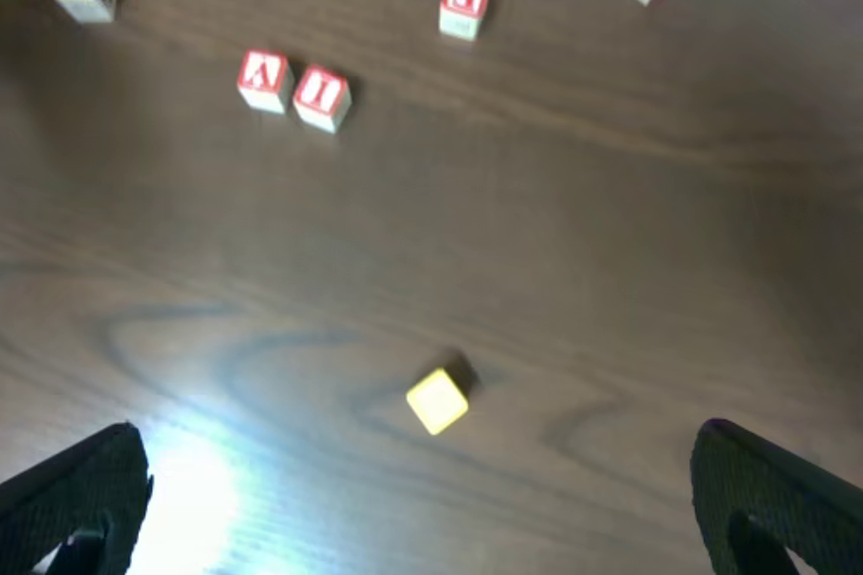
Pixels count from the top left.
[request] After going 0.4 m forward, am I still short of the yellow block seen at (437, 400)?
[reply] No.
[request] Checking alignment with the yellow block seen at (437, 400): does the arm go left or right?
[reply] Right.
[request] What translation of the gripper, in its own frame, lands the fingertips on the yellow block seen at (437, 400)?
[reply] Right: 0.016 m; down: 0.160 m; forward: 0.218 m.
